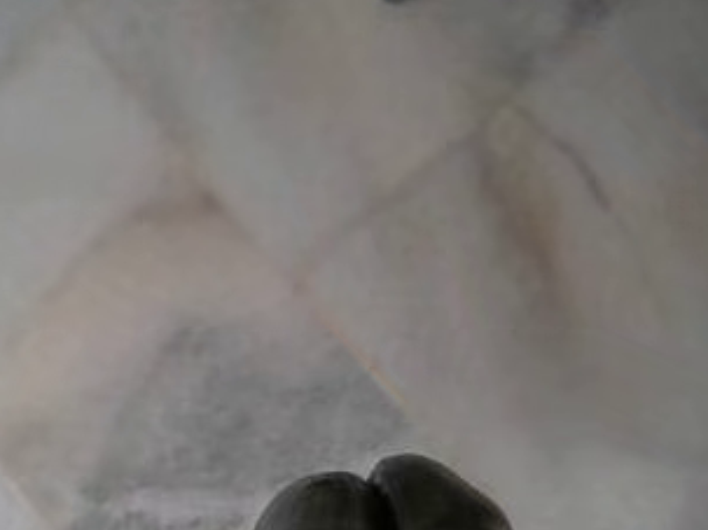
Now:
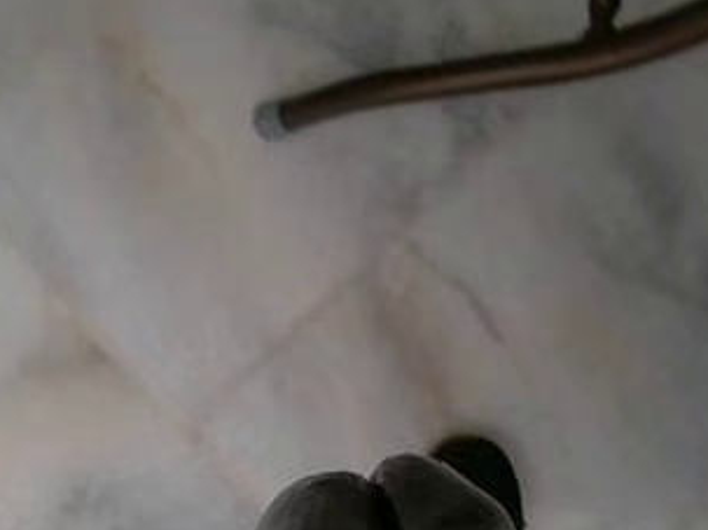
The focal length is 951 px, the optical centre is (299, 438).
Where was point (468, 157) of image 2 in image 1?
[584, 24]
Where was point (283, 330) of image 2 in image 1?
[390, 185]
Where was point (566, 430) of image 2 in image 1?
[667, 295]
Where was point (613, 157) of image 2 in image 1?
out of view
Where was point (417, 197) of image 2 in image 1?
[530, 61]
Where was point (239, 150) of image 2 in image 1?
[360, 13]
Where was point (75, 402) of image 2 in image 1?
[184, 247]
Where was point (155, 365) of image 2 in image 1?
[263, 214]
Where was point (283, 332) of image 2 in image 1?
[390, 187]
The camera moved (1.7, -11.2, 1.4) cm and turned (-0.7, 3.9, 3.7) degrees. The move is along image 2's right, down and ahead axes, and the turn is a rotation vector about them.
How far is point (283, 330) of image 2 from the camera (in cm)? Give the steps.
Match in image 1: (390, 185)
Lens distortion: small
With the camera's turn undone = (390, 185) rotated by (0.7, -3.9, -3.7) degrees = (308, 170)
Parallax in y = 170 - 330 = -160 px
Pixels from centre = 170 - 438 = -268 px
Depth = (focal length * move down - pixels from centre * move ahead) / parallax = (951 * (-11.2) - (-268) * 1.4) / (-160) = (-10651.2 - (-375.2)) / (-160) = -10276 / (-160) = 64.2 cm
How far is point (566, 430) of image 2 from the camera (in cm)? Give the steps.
Match in image 1: (667, 295)
Lens distortion: small
With the camera's turn undone = (667, 295) rotated by (0.7, -3.9, -3.7) degrees = (585, 266)
Parallax in y = 266 - 430 = -164 px
Pixels from centre = 266 - 438 = -172 px
Depth = (focal length * move down - pixels from centre * move ahead) / parallax = (951 * (-11.2) - (-172) * 1.4) / (-164) = (-10651.2 - (-240.8)) / (-164) = -10410.4 / (-164) = 63.5 cm
